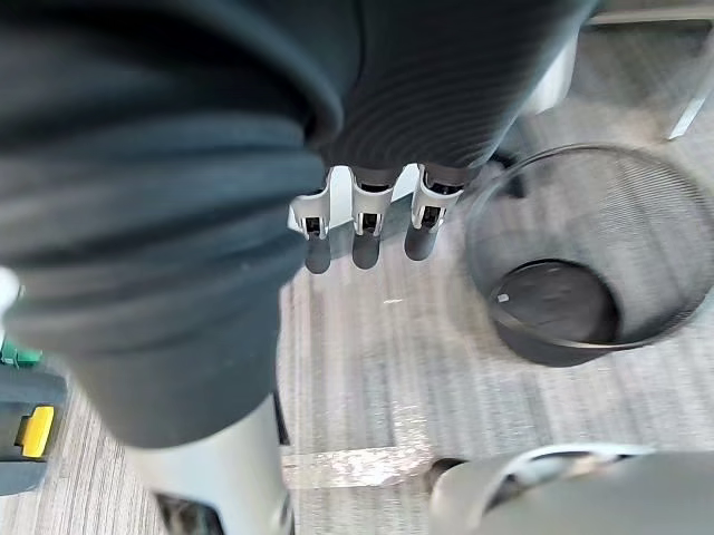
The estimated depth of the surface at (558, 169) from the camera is 580 mm.
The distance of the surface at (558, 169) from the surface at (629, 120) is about 130 mm.
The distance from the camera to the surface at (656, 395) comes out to 434 mm.
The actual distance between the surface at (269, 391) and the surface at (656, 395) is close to 571 mm.
